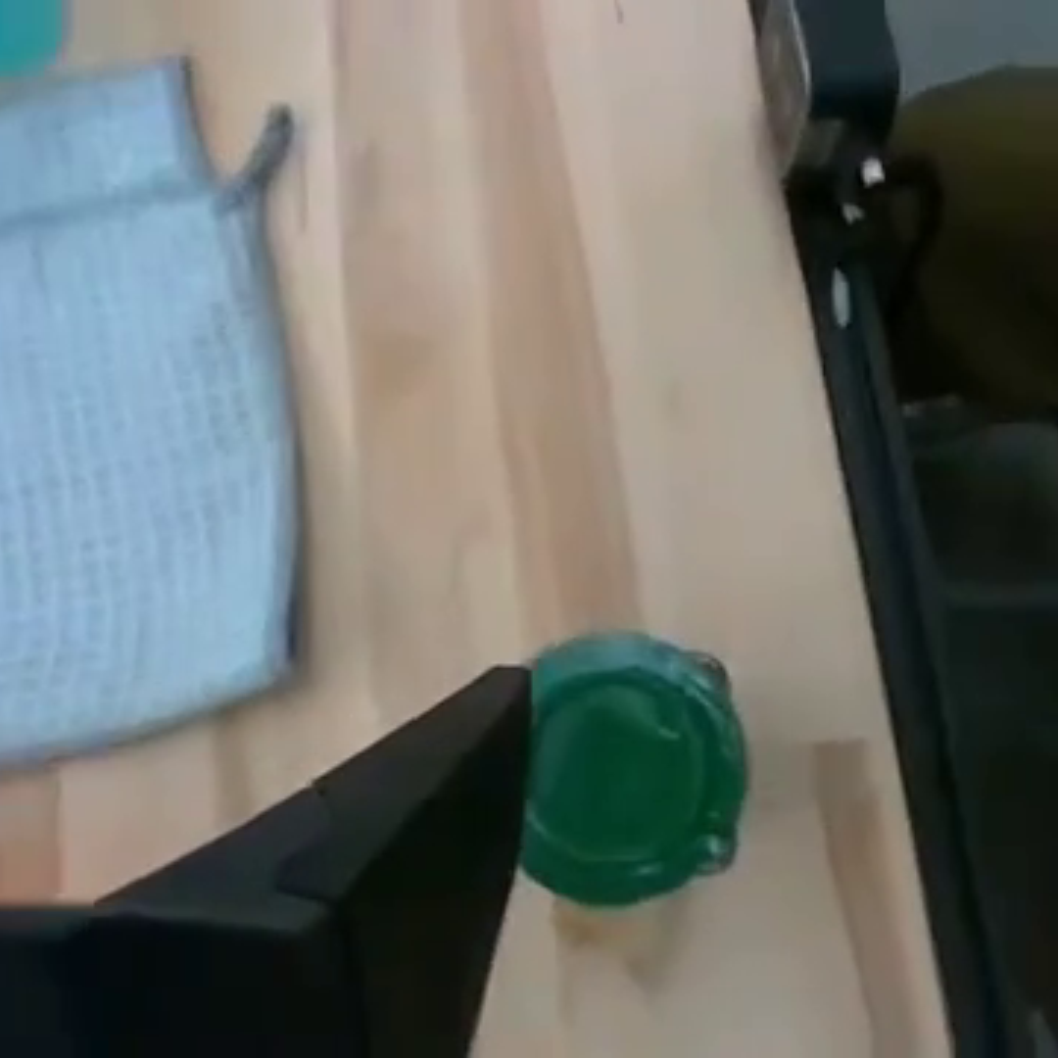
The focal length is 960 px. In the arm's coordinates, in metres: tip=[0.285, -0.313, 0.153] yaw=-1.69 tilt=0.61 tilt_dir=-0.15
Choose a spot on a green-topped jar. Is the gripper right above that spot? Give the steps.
Green-topped jar: at (627, 771)
Spot straight below the gripper: (717, 731)
Offset right in the picture: about -0.014 m
Offset up in the picture: about -0.006 m
Picture right, in the arm's axes = (cos(yaw), sin(yaw)) = (cos(-1.69), sin(-1.69)) = (-0.119, -0.993)
Picture up, in the arm's axes = (-sin(yaw), cos(yaw)) = (0.993, -0.119)
Move = offset right * picture right + offset up * picture up = -0.014 * (-0.119, -0.993) + (-0.006) * (0.993, -0.119) = (-0.004, 0.015) m
Target = tip + move = (0.285, -0.313) + (-0.004, 0.015) = (0.281, -0.298) m
Distance to move = sqrt((-0.004)^2 + 0.015^2) = 0.016 m
Lined up (within 0.02 m)? 0.016 < 0.02, so yes
